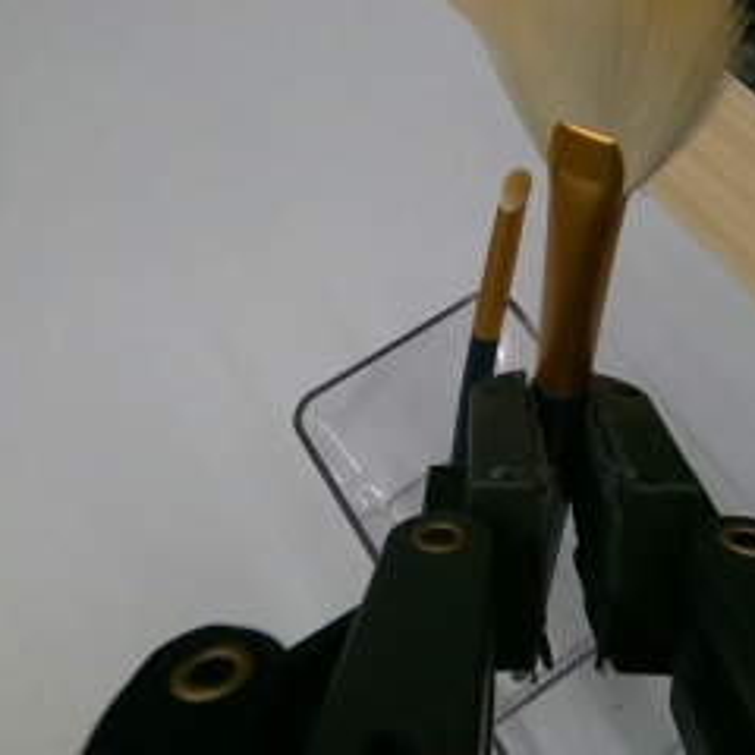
Q: Suppose a fan blew on the gold ferrule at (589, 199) from the side that faces the centre of the picture. Which way would it get pushed, left or right?
[a] left
[b] right
A: b
Q: To look directly at the gold ferrule, should a person facing the camera head-on turn left or right?
[a] right
[b] left
A: b
